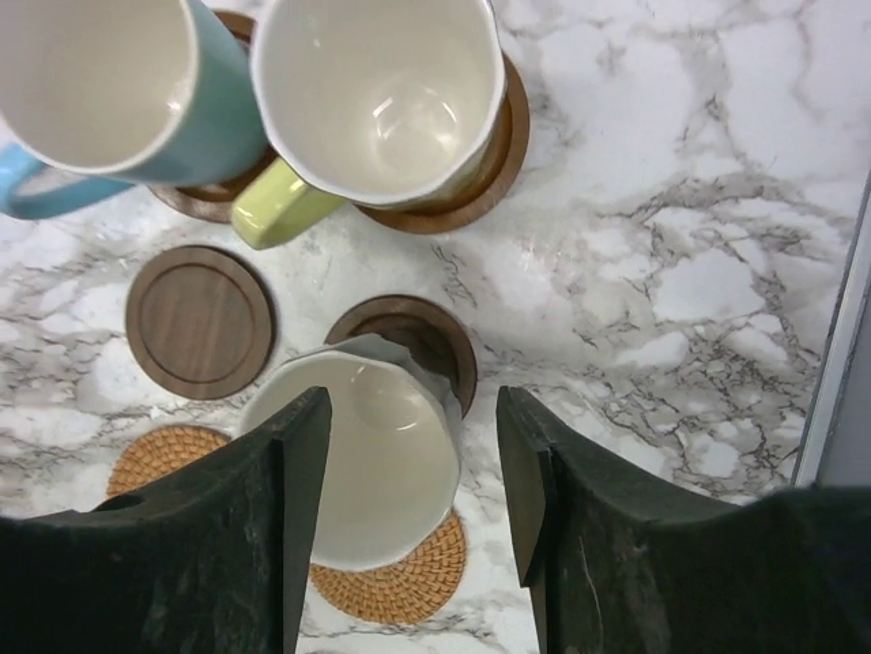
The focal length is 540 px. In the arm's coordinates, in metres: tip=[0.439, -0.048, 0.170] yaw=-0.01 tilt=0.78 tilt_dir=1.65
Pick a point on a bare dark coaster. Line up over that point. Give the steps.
Bare dark coaster: pixel (415, 323)
Spot straight below the gripper: (444, 334)
Gap right in the picture ~ -0.015 m
Gap up in the picture ~ 0.006 m
Picture right, in the arm's axes = (cos(yaw), sin(yaw)) = (cos(-0.01), sin(-0.01)) = (1.000, -0.010)
Picture up, in the arm's axes = (-sin(yaw), cos(yaw)) = (0.010, 1.000)
Move = gap right * picture right + gap up * picture up = -0.015 * (1.000, -0.010) + 0.006 * (0.010, 1.000) = (-0.015, 0.006) m
Target = tip + move = (0.439, -0.048) + (-0.015, 0.006) = (0.424, -0.042) m
Length of the move = sqrt((-0.015)**2 + 0.006**2) = 0.016 m
Lined up to begin with (within 0.02 m)? 0.016 < 0.02, so yes
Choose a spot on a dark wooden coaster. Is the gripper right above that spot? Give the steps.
Dark wooden coaster: pixel (200, 320)
Spot straight below the gripper: (444, 334)
Gap right in the picture ~ -0.140 m
Gap up in the picture ~ 0.007 m
Picture right, in the arm's axes = (cos(yaw), sin(yaw)) = (cos(-0.01), sin(-0.01)) = (1.000, -0.010)
Picture up, in the arm's axes = (-sin(yaw), cos(yaw)) = (0.010, 1.000)
Move = gap right * picture right + gap up * picture up = -0.140 * (1.000, -0.010) + 0.007 * (0.010, 1.000) = (-0.140, 0.008) m
Target = tip + move = (0.439, -0.048) + (-0.140, 0.008) = (0.299, -0.040) m
Length of the move = sqrt((-0.140)**2 + 0.008**2) = 0.140 m
Lined up (within 0.02 m)? 0.140 >= 0.02, so no
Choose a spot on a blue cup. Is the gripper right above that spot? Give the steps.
Blue cup: pixel (131, 91)
Spot straight below the gripper: (444, 334)
Gap right in the picture ~ -0.148 m
Gap up in the picture ~ 0.121 m
Picture right, in the arm's axes = (cos(yaw), sin(yaw)) = (cos(-0.01), sin(-0.01)) = (1.000, -0.010)
Picture up, in the arm's axes = (-sin(yaw), cos(yaw)) = (0.010, 1.000)
Move = gap right * picture right + gap up * picture up = -0.148 * (1.000, -0.010) + 0.121 * (0.010, 1.000) = (-0.147, 0.122) m
Target = tip + move = (0.439, -0.048) + (-0.147, 0.122) = (0.292, 0.074) m
Length of the move = sqrt((-0.147)**2 + 0.122**2) = 0.191 m
Lined up (within 0.02 m)? 0.191 >= 0.02, so no
